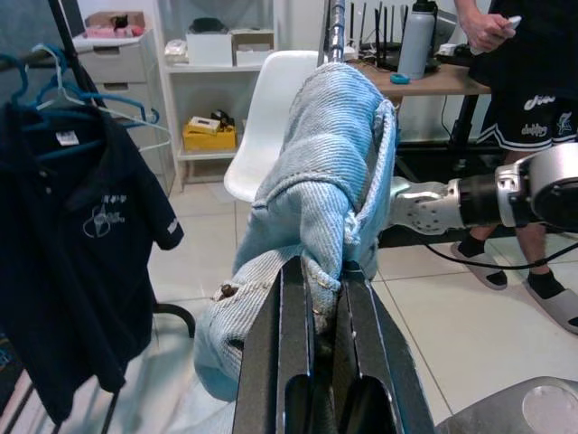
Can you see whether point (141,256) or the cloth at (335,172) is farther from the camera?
point (141,256)
